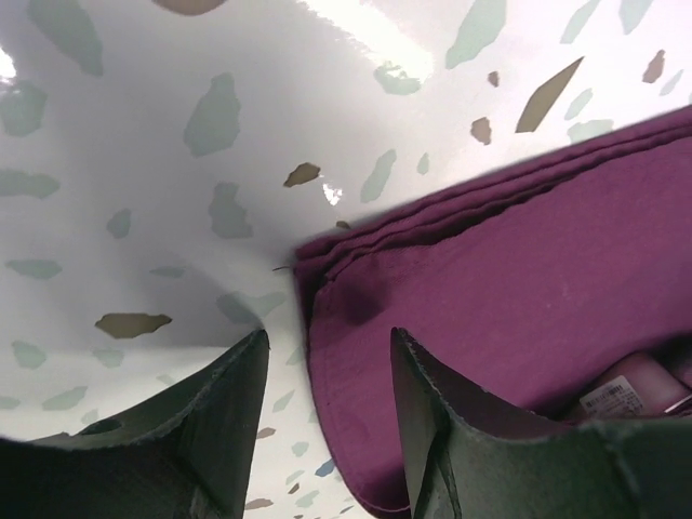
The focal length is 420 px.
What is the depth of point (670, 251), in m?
0.227
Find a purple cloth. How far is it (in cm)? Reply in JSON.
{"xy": [532, 273], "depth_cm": 18.7}
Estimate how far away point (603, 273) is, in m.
0.212
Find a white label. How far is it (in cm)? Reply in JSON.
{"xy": [616, 399], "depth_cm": 31.9}
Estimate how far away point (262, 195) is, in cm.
11.4
